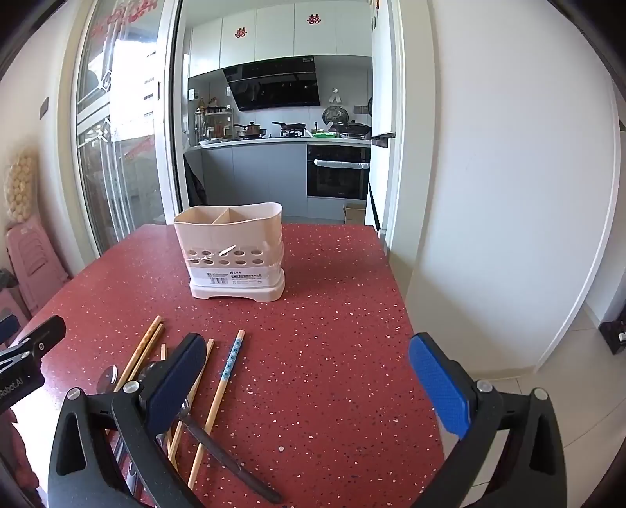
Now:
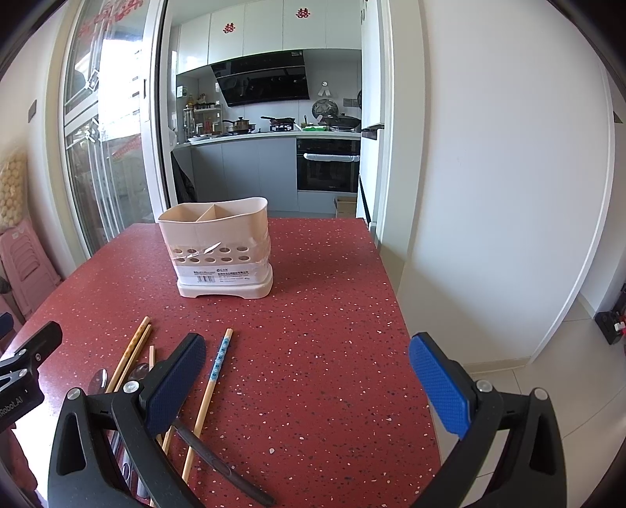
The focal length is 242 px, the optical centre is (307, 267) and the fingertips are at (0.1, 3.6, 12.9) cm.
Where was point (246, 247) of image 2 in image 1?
[260, 251]
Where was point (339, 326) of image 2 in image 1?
[349, 330]
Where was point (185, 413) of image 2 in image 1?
[195, 410]
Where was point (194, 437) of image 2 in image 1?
[204, 434]
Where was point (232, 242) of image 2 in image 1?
[247, 245]
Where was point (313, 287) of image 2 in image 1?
[323, 292]
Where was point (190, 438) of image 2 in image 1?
[201, 435]
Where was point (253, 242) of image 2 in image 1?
[267, 246]
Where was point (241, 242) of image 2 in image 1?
[256, 246]
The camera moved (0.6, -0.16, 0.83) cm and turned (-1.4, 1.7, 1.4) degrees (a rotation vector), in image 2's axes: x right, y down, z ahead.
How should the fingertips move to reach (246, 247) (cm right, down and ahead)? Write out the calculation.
Same point in image 1: (260, 251)
Lens distortion: small
Without the rotation = (260, 251) rotated by (1.4, -1.7, -1.4) degrees = (252, 246)
Disparity in x = 252 − 246 = 6 px, too small to triangulate
Depth ≈ 29.4 cm
Right of the camera ≈ -7.6 cm
Down from the camera ≈ -2.4 cm
Offset = (right, down, depth) − fingertips = (-7.6, -2.4, 29.4) − (0.1, 3.6, 12.9) = (-7.7, -6.0, 16.5) cm
Between the fingers? no
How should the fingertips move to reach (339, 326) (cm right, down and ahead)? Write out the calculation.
Same point in image 1: (349, 330)
Lens distortion: small
Without the rotation = (349, 330) rotated by (1.4, -1.7, -1.4) degrees = (343, 322)
Disparity in x = 343 − 339 = 4 px, too small to triangulate
Depth ≈ 28.3 cm
Right of the camera ≈ 3.9 cm
Down from the camera ≈ 7.1 cm
Offset = (right, down, depth) − fingertips = (3.9, 7.1, 28.3) − (0.1, 3.6, 12.9) = (3.8, 3.5, 15.4) cm
Between the fingers? no
